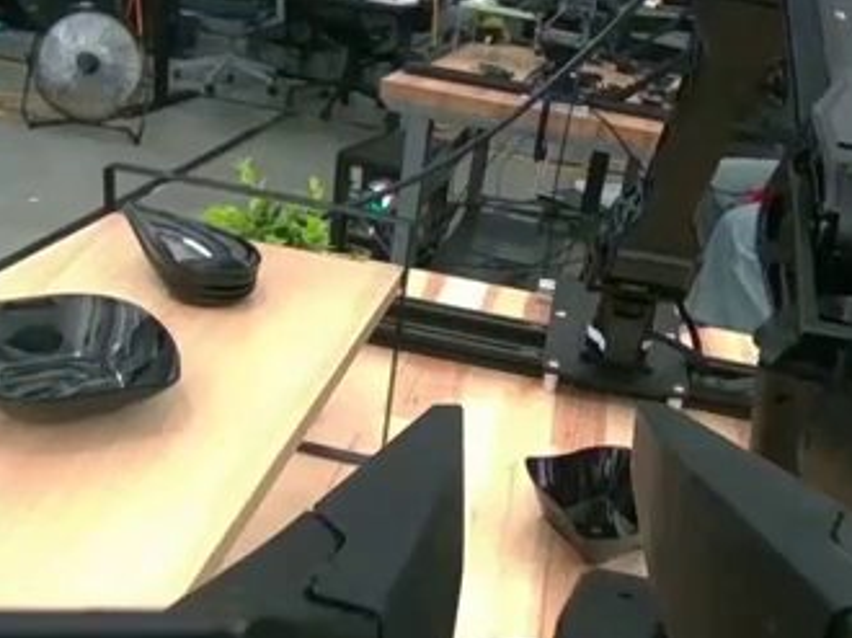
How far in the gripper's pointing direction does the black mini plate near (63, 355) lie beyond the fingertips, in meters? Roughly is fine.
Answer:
0.22
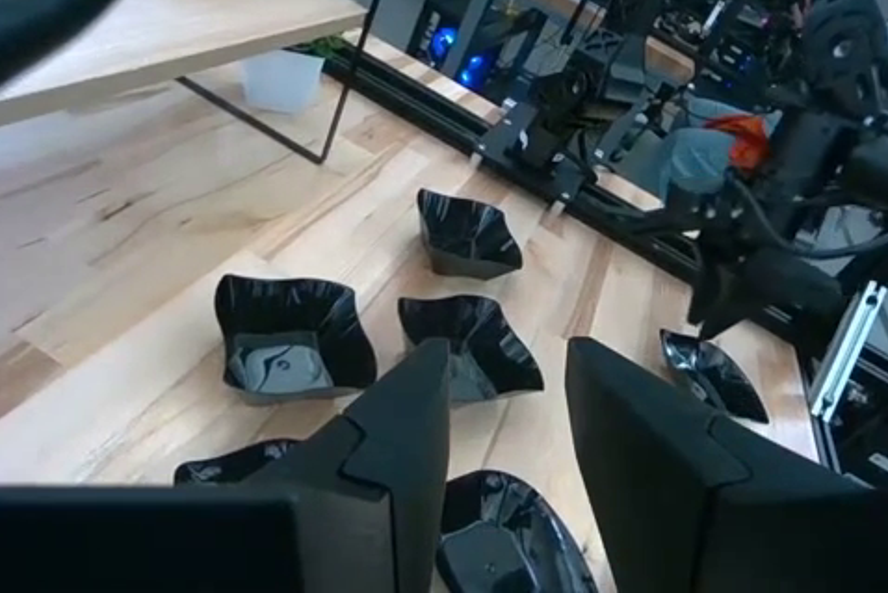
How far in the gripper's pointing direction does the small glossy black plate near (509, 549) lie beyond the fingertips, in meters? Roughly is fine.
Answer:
0.16
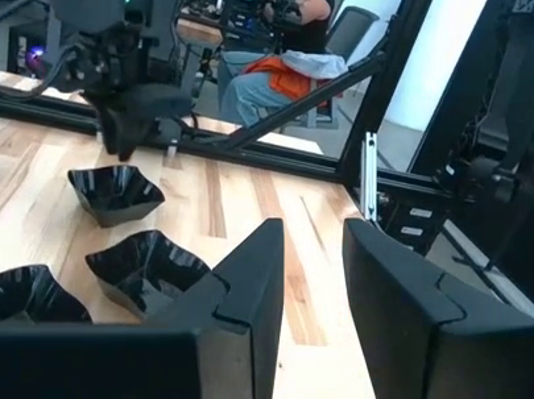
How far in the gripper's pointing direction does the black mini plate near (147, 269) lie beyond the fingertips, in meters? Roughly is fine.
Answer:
0.27
